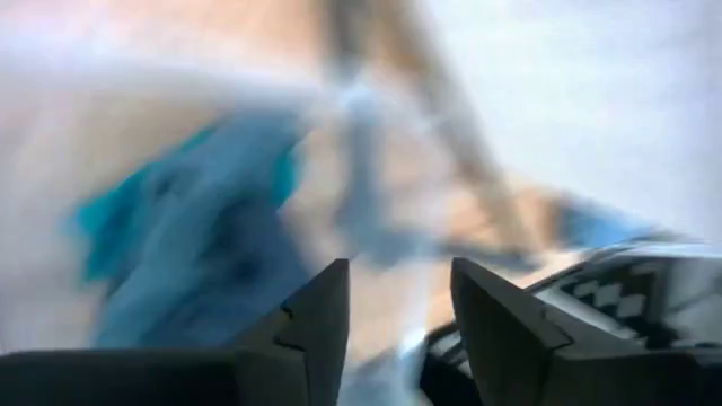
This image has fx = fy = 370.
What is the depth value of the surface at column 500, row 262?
0.441 m
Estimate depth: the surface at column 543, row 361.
0.060 m
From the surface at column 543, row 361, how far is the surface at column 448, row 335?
0.403 m
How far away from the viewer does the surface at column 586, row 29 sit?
0.375 m
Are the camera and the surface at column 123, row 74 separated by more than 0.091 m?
yes
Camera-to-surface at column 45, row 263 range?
0.217 m
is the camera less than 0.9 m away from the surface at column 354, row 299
yes
